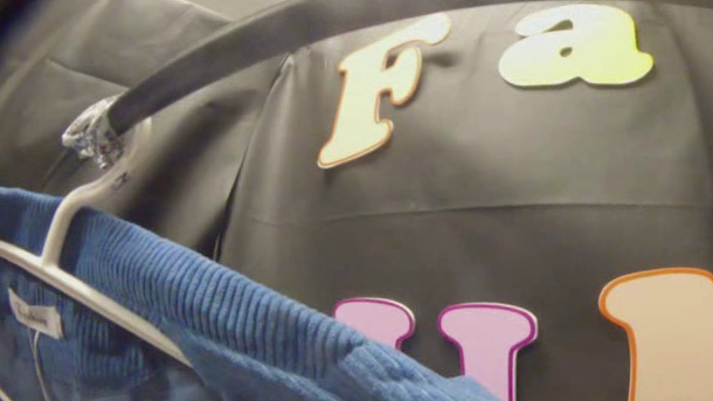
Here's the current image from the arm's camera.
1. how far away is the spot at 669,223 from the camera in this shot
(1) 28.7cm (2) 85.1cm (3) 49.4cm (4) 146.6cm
1
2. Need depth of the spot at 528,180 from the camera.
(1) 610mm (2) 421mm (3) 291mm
2
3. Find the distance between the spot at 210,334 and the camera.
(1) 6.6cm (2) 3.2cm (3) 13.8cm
3
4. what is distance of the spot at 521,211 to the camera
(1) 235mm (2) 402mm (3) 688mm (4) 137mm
2
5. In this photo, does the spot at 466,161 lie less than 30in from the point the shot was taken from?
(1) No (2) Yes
2
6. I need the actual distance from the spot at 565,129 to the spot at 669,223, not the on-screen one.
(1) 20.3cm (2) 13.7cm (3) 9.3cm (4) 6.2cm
1
